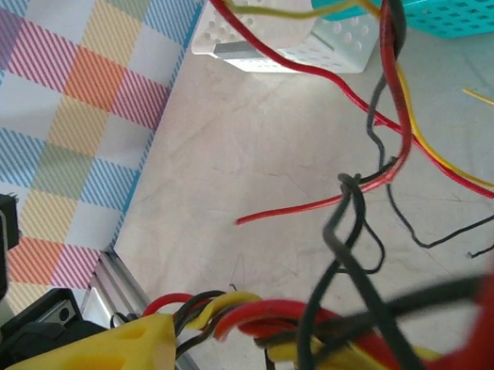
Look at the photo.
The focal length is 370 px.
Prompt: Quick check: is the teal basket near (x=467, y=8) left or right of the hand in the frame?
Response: right

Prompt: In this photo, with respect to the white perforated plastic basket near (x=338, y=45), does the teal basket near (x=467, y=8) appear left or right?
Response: right

